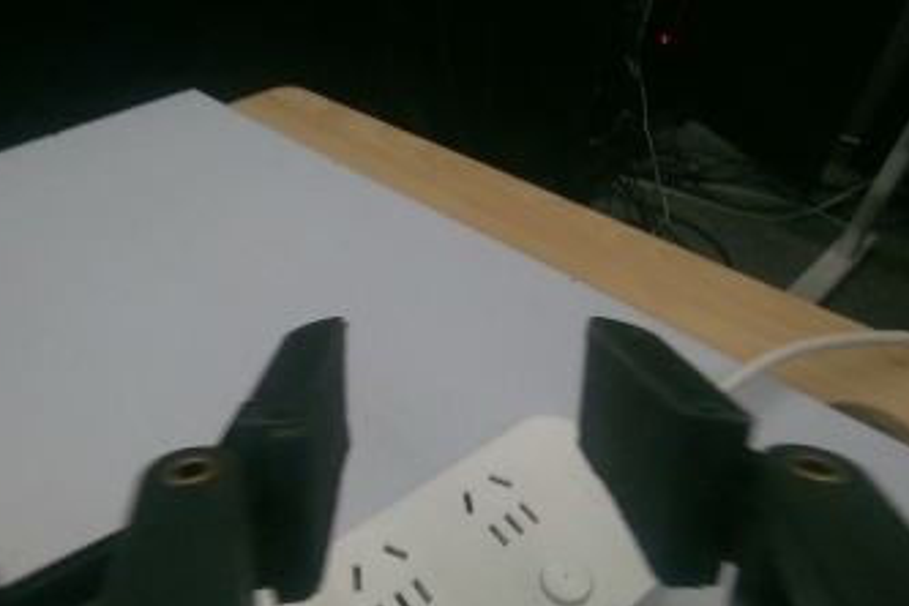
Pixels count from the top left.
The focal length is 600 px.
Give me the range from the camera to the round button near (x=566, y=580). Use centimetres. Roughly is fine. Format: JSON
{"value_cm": 17}
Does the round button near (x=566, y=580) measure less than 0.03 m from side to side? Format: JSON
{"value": true}
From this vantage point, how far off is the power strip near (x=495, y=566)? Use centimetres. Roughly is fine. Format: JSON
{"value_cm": 18}
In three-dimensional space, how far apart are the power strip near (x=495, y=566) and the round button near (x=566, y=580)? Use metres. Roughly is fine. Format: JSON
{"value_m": 0.02}
